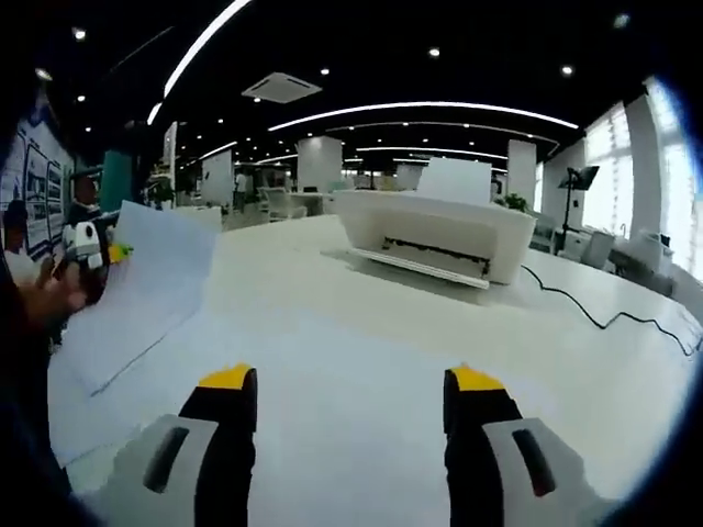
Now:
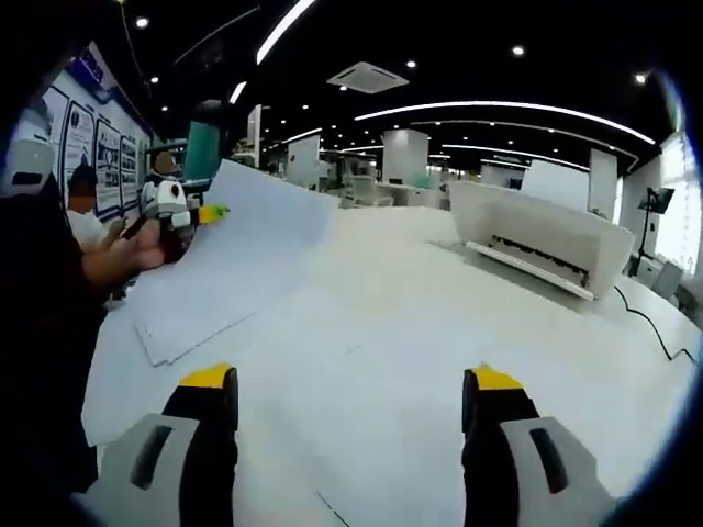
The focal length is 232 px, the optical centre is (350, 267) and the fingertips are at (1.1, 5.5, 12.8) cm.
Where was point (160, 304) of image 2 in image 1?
[88, 341]
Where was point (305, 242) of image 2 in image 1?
[200, 268]
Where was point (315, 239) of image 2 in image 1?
[207, 266]
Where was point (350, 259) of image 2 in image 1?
[237, 281]
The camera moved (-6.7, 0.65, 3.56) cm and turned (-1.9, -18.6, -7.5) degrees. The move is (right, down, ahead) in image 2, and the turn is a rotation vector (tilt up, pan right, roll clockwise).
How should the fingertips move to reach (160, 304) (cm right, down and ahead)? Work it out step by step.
Same point in image 1: (88, 341)
Lens distortion: too large to triangulate
Estimated depth: about 21.1 cm
Right of the camera: about -23.3 cm
Down from the camera: about 4.6 cm
Offset = (right, down, depth) - fingertips = (-23.3, 4.6, 21.1) - (1.1, 5.5, 12.8) = (-24.4, -0.9, 8.3) cm
If I closed now, would that point be between the fingertips? no
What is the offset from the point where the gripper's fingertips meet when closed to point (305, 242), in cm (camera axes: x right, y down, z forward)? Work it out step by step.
Same point in image 1: (200, 268)
Lens distortion: too large to triangulate
Estimated depth: about 32.9 cm
Right of the camera = (x - centre x) * depth / focal length = (305 - 350) * 32.9 / 232 = -6.4 cm
Down from the camera = (y - centre y) * depth / focal length = (242 - 267) * 32.9 / 232 = -3.5 cm
Offset = (right, down, depth) - fingertips = (-6.4, -3.5, 32.9) - (1.1, 5.5, 12.8) = (-7.5, -9.0, 20.1) cm
If I closed now, would that point be between the fingertips? no
